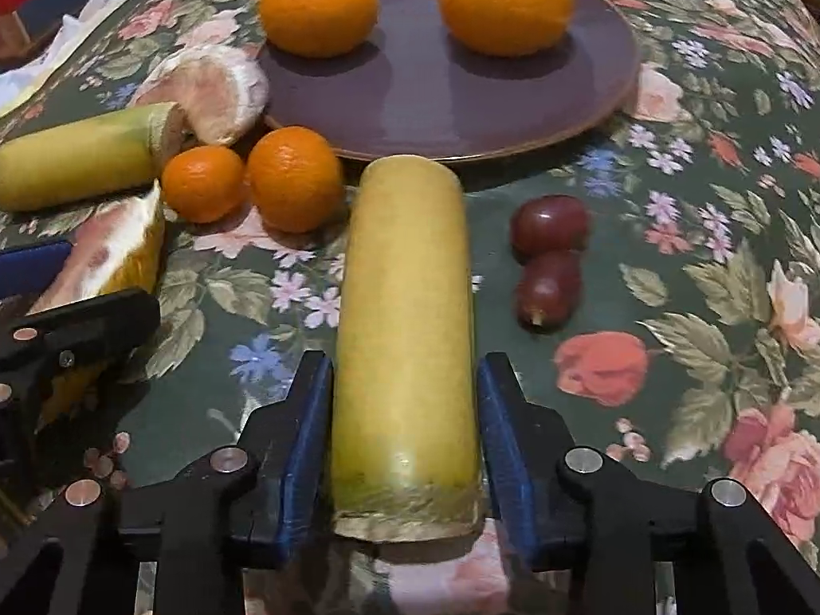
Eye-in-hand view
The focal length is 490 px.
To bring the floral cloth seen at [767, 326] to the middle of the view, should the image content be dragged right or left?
Left.
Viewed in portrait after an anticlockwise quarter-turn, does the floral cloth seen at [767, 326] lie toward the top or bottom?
Top.
